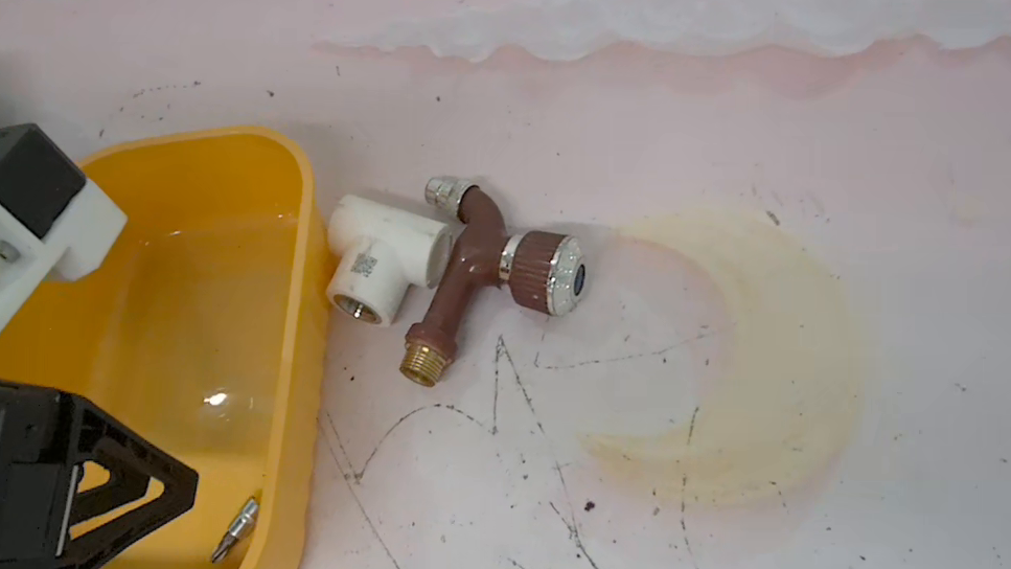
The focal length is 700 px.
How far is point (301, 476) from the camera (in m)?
0.32
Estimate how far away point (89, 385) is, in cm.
39.7
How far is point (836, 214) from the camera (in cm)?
36.3
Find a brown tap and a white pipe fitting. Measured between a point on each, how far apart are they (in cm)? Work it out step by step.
Brown tap: pixel (538, 262), depth ≈ 34.0 cm
White pipe fitting: pixel (392, 248), depth ≈ 36.6 cm
Difference across the image ≈ 7.4 cm
Depth difference = 36.6 − 34.0 = 2.6 cm
Total distance = √(difference across the image² + depth difference²) = √(7.4² + 2.6²) = 7.8 cm
